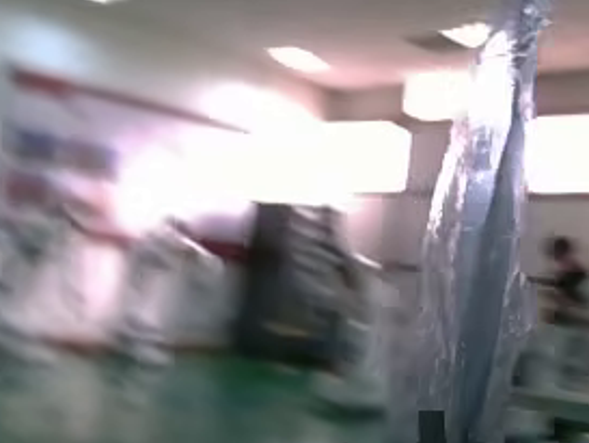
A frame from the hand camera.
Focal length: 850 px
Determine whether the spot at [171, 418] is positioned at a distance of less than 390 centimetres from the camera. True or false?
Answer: False.
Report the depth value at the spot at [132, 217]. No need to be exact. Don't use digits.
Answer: Eight hundred sixty-three centimetres.
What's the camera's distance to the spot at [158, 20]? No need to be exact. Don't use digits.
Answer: Eight hundred ninety centimetres.
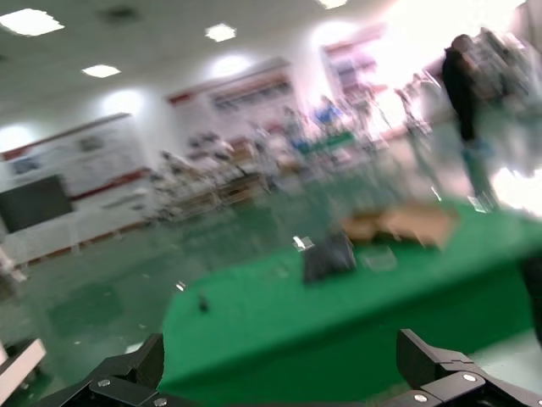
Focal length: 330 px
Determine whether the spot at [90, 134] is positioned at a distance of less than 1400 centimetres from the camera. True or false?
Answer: True.
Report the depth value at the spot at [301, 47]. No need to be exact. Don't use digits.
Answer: Seven hundred eighty-two centimetres.
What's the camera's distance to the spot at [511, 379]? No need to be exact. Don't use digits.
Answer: Fifty centimetres.
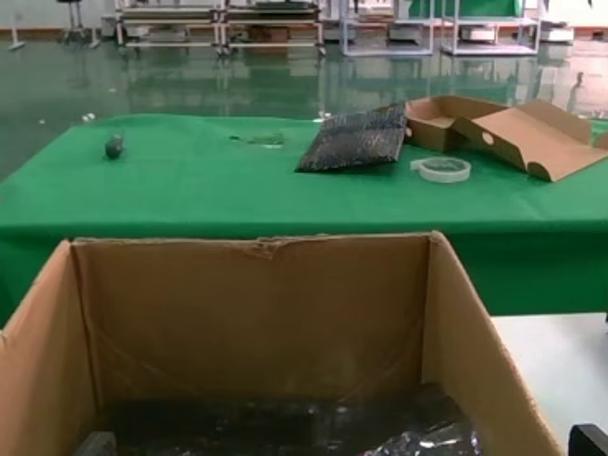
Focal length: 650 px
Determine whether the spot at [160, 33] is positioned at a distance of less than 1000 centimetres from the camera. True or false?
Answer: True.
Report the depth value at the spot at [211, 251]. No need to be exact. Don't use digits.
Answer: Forty-two centimetres.
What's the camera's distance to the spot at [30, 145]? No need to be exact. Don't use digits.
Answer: Three hundred ninety-seven centimetres.
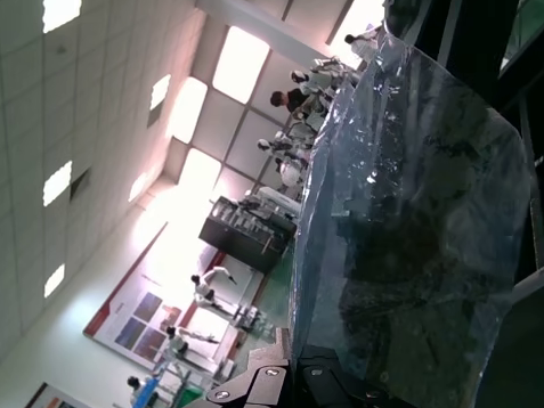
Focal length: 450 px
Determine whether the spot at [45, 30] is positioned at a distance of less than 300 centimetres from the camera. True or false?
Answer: False.
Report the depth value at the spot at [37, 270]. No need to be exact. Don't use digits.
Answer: Six hundred eighty-nine centimetres.
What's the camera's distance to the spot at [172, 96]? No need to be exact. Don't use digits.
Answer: Eight hundred fifty-four centimetres.
